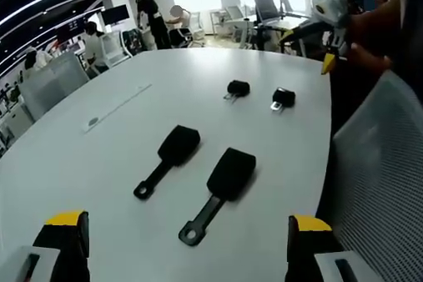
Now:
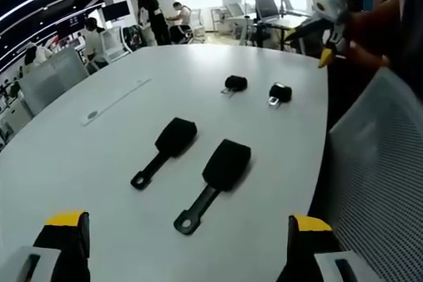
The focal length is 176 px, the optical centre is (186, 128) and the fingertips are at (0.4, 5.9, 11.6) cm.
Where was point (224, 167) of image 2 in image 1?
[229, 177]
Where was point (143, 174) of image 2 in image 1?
[146, 184]
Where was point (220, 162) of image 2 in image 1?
[225, 171]
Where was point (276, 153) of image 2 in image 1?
[281, 160]
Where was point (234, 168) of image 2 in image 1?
[238, 178]
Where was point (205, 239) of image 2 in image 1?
[210, 250]
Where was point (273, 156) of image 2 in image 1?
[277, 163]
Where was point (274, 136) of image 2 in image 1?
[278, 143]
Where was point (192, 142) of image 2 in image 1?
[195, 150]
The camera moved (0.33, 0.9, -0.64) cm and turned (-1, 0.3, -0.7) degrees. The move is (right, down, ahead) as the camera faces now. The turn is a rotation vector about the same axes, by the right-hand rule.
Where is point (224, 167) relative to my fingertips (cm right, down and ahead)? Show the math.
In image 1: (229, 177)
Lens distortion: small
With the camera's turn undone = (229, 177) rotated by (1, -0.3, 0.7) degrees = (227, 174)
Shift in y = 174 - 167 = 7 px, too small to triangulate
Depth ≈ 23.9 cm
Right of the camera ≈ 5.3 cm
Down from the camera ≈ 5.4 cm
Offset = (right, down, depth) - fingertips = (5.3, 5.4, 23.9) - (0.4, 5.9, 11.6) = (4.9, -0.5, 12.3) cm
If I closed now, would that point be between the fingertips? no
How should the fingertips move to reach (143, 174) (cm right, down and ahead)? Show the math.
In image 1: (146, 184)
Lens distortion: small
With the camera's turn undone = (146, 184) rotated by (1, -0.3, 0.7) degrees = (145, 180)
Shift in y = 180 - 174 = 6 px, too small to triangulate
Depth ≈ 28.2 cm
Right of the camera ≈ -7.3 cm
Down from the camera ≈ 7.7 cm
Offset = (right, down, depth) - fingertips = (-7.3, 7.7, 28.2) - (0.4, 5.9, 11.6) = (-7.7, 1.8, 16.6) cm
If I closed now, would that point be between the fingertips? no
